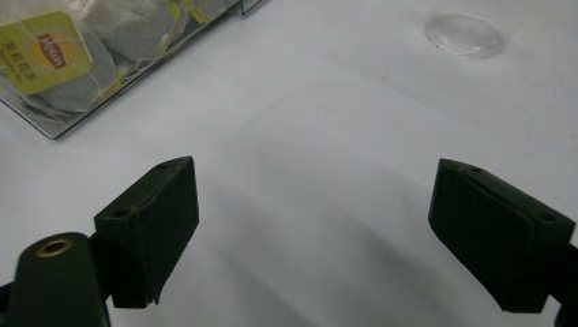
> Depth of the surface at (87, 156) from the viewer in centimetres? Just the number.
14.1
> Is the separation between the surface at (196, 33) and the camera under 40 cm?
yes
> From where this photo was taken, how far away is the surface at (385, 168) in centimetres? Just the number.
13.7
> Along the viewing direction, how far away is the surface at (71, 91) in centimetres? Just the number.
13.8
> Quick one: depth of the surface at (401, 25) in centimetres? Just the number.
19.6
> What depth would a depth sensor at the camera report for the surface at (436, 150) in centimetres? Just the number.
14.2
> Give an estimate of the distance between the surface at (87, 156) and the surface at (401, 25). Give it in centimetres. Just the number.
20.0
